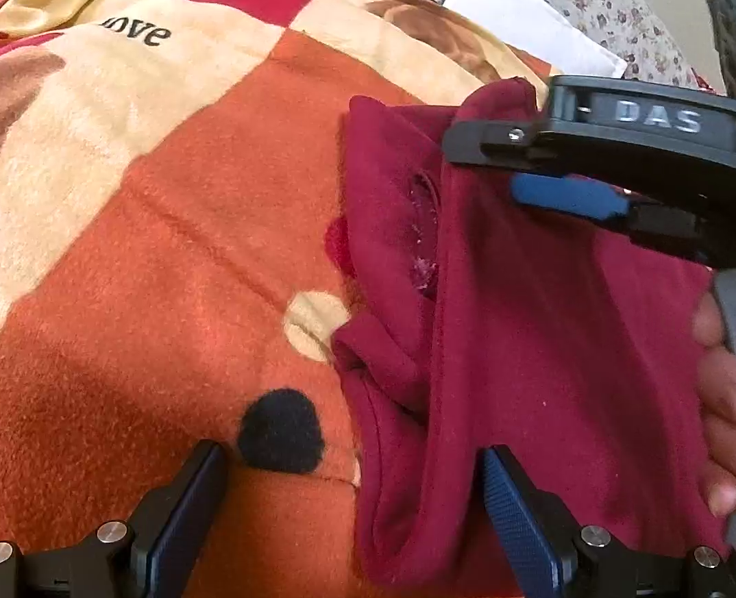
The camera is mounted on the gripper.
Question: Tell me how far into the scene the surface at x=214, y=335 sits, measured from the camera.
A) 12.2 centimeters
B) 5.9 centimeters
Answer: A

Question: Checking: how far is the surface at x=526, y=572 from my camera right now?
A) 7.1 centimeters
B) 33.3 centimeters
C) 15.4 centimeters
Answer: A

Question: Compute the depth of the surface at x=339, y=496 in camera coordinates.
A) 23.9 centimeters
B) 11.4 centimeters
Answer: B

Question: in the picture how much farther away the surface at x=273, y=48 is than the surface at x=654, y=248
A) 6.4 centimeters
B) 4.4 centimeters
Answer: B

